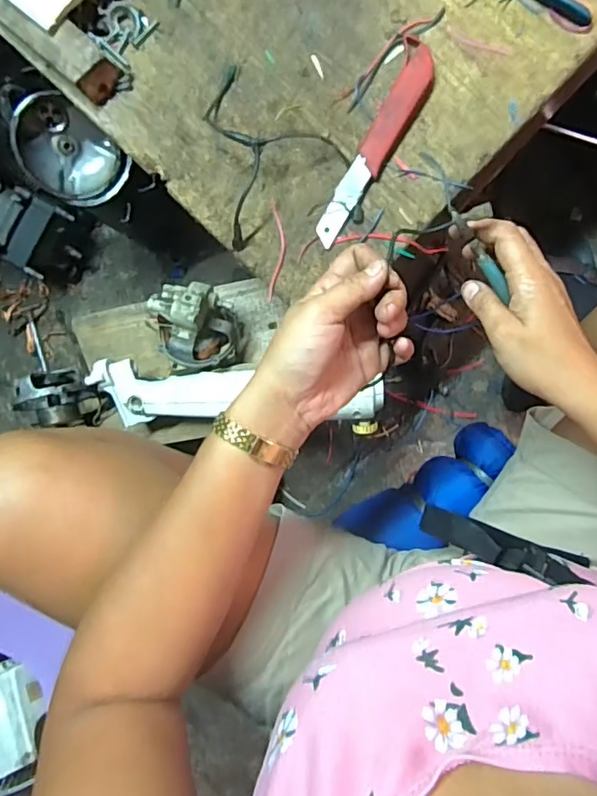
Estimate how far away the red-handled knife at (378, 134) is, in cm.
49.1
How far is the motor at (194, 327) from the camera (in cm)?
62.2
